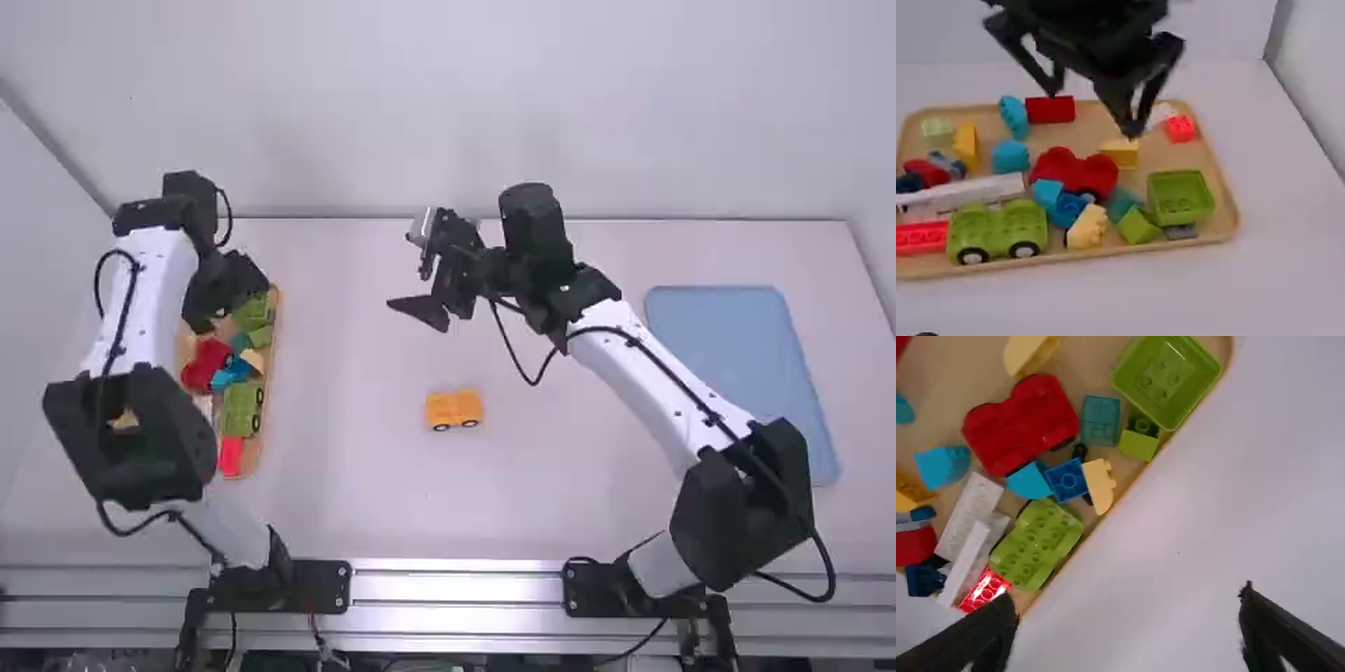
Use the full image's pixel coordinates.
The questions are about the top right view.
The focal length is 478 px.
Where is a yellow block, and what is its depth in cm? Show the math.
Pixel: (1086, 230)
Edge pixels: (1073, 251), (1105, 209)
Apparent size = √((1105 − 1073)² + (251 − 209)²) = 53 px
Real size ≈ 5.4 cm
Distance from the camera = focal length × real size / apparent size = 478 × 5.4 / 53 = 48.7 cm
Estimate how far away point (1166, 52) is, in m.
0.296
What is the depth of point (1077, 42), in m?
0.271
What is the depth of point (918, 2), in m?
0.656
